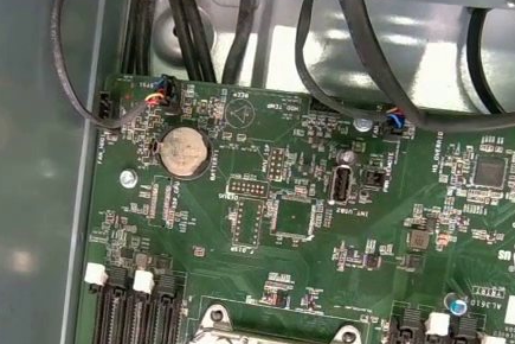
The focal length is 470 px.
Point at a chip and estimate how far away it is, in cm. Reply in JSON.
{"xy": [490, 167], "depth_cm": 18.4}
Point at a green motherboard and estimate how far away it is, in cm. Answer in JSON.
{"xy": [298, 215], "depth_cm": 19.5}
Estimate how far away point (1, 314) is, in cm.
15.8
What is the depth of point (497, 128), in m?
0.176
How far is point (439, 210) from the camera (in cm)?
18.8
